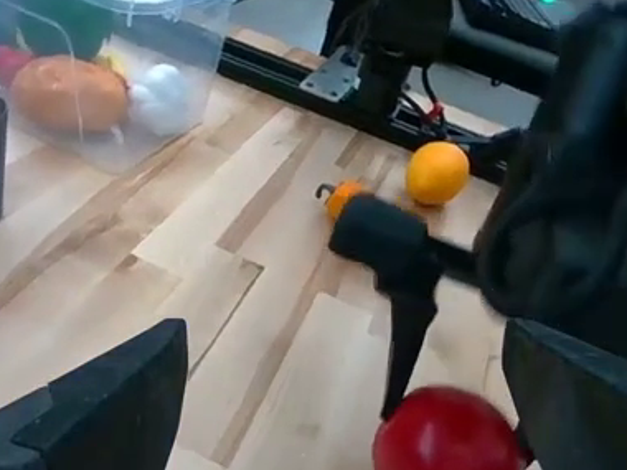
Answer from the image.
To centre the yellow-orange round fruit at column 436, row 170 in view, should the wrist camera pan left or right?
right
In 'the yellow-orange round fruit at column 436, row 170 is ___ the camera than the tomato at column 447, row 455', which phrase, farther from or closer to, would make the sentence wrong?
closer to
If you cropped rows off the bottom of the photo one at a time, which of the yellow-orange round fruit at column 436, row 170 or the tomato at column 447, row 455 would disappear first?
the tomato
